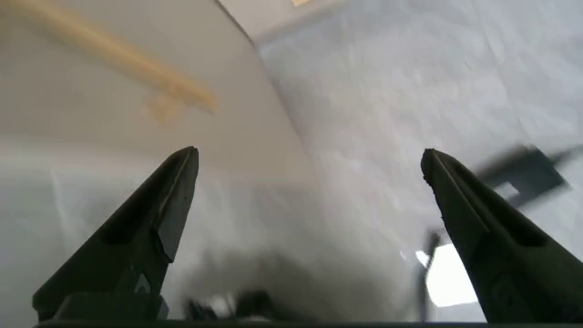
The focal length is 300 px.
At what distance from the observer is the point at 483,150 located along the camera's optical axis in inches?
26.40

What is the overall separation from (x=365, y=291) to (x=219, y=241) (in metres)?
0.404

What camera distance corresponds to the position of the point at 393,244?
70.4 cm

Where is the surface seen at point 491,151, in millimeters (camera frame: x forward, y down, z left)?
(666, -26, -453)

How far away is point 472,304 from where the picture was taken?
2.083ft

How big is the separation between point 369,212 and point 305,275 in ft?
0.751

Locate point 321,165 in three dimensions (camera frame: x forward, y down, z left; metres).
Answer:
(0.769, 0.005, -0.079)

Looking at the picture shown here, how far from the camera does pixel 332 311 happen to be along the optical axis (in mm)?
739

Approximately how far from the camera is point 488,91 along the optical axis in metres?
0.675

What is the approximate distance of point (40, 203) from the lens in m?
0.931

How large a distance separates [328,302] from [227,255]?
0.295 meters

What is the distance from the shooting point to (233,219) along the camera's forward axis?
822mm

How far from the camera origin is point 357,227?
2.400 feet

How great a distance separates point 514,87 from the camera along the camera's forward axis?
0.662m

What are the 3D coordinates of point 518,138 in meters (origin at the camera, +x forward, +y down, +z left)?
(0.653, -0.056, -0.505)

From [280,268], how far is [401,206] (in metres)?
0.345

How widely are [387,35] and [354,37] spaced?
2.96 inches

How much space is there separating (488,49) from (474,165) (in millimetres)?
255
